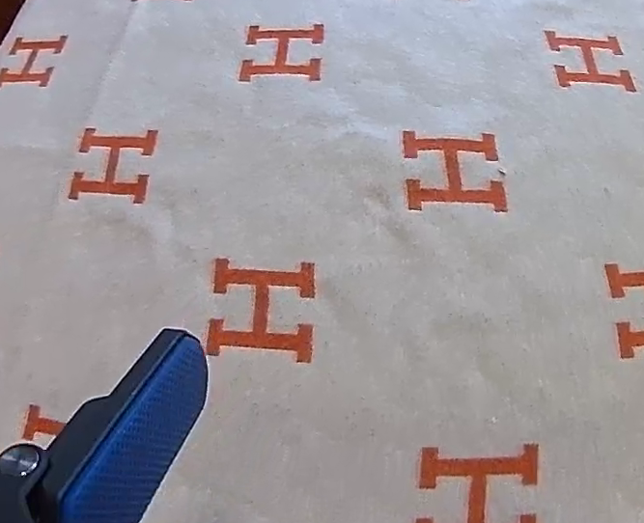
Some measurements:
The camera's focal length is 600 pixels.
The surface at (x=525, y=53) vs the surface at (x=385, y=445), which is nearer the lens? Out of the surface at (x=525, y=53) and the surface at (x=385, y=445), closest to the camera is the surface at (x=385, y=445).
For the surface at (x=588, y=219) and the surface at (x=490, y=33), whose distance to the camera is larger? Out of the surface at (x=588, y=219) and the surface at (x=490, y=33), the one further from the camera is the surface at (x=490, y=33).
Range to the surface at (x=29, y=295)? Relative to the camera, the surface at (x=29, y=295) sits at a depth of 272 millimeters.
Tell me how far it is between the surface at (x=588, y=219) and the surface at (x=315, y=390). From the surface at (x=588, y=219) to the surface at (x=315, y=390) it is 146 millimeters.
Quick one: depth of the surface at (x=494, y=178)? The distance from the camera to the surface at (x=494, y=178) is 272 millimeters.
